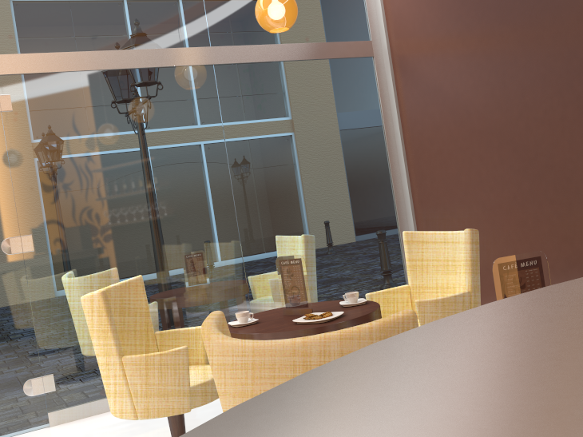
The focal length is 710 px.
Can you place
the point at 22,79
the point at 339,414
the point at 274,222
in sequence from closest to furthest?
the point at 339,414 → the point at 22,79 → the point at 274,222

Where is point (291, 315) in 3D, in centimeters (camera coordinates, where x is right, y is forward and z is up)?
(0, 397, -55)

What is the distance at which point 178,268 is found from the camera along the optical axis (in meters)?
5.46

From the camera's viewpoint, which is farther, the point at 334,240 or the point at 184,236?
the point at 334,240

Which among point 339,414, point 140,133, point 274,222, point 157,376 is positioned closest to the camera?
point 339,414

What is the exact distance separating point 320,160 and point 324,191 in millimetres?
262

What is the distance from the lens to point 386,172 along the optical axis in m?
6.36

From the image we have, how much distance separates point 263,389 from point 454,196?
4425mm

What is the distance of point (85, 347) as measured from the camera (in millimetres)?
5121

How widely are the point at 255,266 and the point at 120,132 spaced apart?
4.93 ft

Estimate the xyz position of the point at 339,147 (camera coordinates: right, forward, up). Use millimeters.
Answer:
(413, 6150, 618)

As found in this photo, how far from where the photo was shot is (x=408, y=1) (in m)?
6.01

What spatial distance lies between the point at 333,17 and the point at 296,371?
503cm

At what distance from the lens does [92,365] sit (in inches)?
202

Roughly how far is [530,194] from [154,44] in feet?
9.96

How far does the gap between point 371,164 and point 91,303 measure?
11.1 feet

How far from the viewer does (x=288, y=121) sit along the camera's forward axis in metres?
5.94

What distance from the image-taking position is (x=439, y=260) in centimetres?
446

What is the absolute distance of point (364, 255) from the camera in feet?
20.4

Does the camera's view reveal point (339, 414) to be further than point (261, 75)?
No

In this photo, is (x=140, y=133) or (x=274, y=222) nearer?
(x=140, y=133)

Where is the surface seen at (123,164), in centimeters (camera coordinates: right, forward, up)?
(-126, 531, 41)

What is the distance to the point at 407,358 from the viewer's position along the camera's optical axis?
2.71ft
